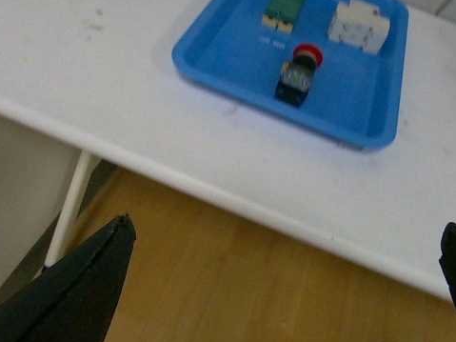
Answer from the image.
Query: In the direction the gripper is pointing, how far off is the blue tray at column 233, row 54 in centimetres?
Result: 39.2 cm
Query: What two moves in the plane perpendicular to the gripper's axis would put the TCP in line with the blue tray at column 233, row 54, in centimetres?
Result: 2.5 cm left, 7.9 cm down
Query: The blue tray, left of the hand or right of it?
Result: Left
